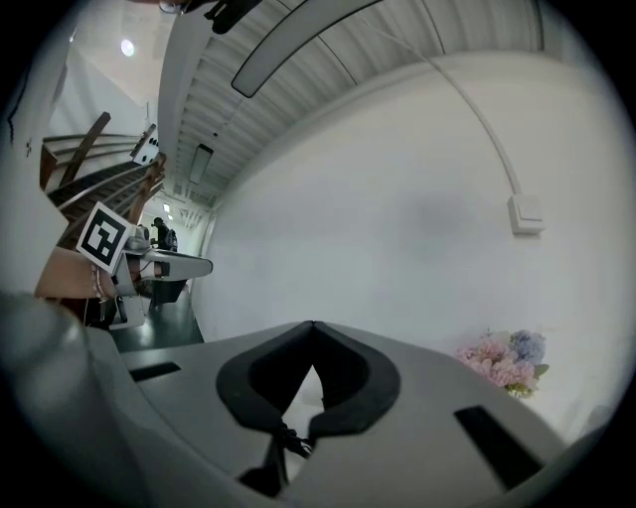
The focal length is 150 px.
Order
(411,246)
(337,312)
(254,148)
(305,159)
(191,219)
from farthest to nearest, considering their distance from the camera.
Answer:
(191,219)
(254,148)
(305,159)
(337,312)
(411,246)

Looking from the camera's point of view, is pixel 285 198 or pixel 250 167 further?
pixel 250 167

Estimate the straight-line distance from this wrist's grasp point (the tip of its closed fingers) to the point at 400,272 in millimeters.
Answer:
379

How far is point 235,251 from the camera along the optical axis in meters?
1.382

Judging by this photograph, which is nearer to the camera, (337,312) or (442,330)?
(442,330)

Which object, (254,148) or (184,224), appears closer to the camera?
(254,148)

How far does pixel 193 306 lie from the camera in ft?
9.219

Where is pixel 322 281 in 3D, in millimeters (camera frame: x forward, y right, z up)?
(575, 15, -113)

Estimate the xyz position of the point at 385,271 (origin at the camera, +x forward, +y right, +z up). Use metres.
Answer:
(0.429, 0.200, -0.058)

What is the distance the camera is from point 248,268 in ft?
3.467

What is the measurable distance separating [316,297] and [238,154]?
8.470 ft

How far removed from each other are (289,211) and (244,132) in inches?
65.24

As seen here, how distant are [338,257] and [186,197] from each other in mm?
6471

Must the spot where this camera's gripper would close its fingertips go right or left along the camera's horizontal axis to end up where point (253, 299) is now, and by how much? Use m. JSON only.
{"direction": "left", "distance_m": 0.412}

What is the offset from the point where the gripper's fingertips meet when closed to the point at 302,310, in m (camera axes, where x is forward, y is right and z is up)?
(0.499, -0.061, -0.191)

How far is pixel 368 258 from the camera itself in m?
0.475

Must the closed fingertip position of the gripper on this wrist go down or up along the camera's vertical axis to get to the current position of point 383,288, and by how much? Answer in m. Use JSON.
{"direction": "down", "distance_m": 0.054}

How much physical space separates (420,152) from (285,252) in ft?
2.427

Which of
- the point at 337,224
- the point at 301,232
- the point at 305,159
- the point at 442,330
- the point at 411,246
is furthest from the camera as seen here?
the point at 305,159

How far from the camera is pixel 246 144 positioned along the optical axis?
1.741 metres

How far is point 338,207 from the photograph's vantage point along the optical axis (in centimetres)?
60.9

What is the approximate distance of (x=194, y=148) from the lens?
5.672ft

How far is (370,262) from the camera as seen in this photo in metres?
0.466

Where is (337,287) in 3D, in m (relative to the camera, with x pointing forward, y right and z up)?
(0.525, 0.067, -0.125)

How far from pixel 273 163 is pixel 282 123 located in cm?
58.5

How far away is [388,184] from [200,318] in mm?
3094

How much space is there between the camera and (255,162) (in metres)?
1.799
